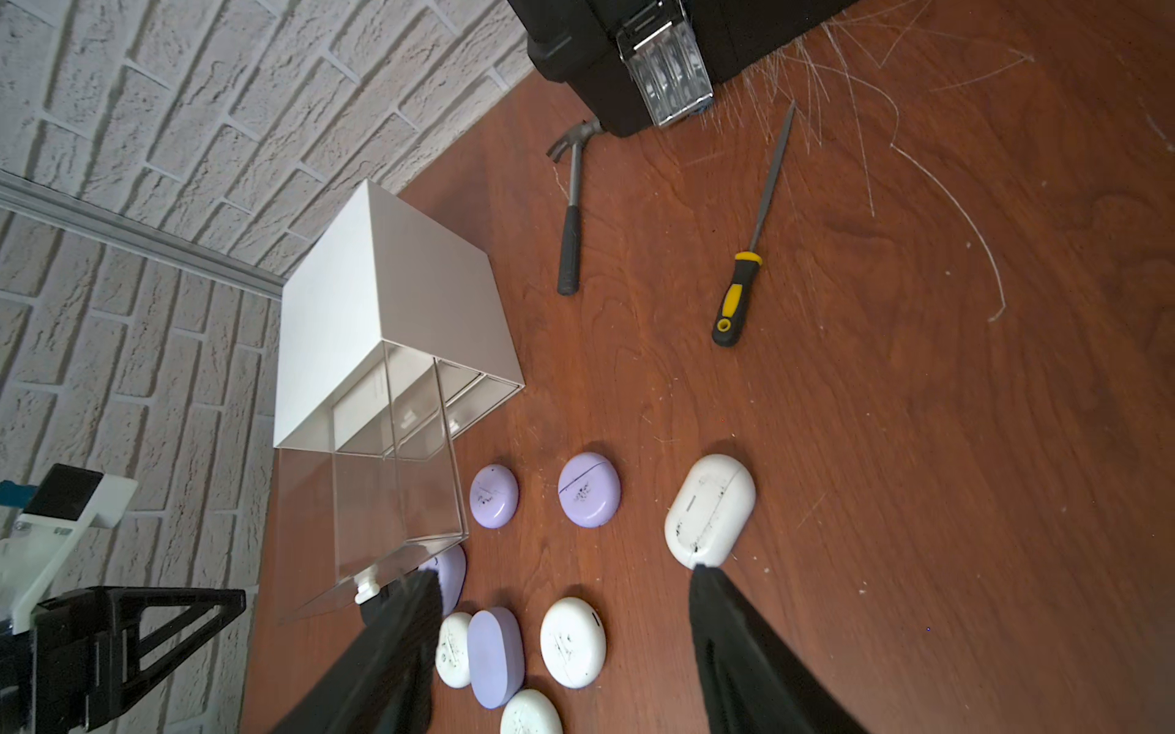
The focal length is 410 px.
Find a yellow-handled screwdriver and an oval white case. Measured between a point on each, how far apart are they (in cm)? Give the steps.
Yellow-handled screwdriver: at (736, 301), depth ≈ 27.4 cm
Oval white case: at (712, 508), depth ≈ 24.1 cm
Offset in the image plane ≈ 12.1 cm
Depth offset = 27.4 - 24.1 = 3.3 cm
Distance = √(offset in the image plane² + depth offset²) = √(12.1² + 3.3²) = 12.5 cm
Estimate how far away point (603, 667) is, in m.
0.28
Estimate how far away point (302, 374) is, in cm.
34.1
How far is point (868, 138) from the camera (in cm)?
26.3
